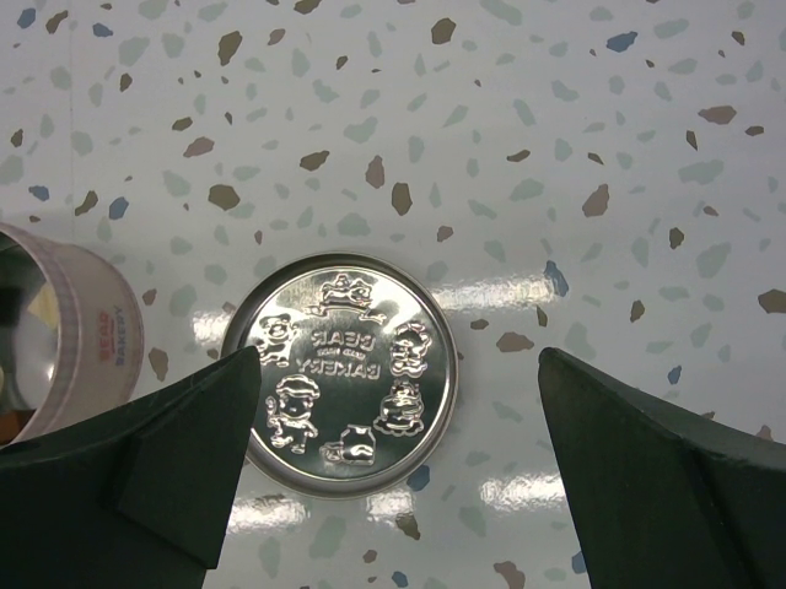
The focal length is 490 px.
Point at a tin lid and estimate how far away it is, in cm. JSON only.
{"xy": [350, 387], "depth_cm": 28.1}
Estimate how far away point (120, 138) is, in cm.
31.3
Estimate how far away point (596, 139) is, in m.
0.288
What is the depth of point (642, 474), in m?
0.086
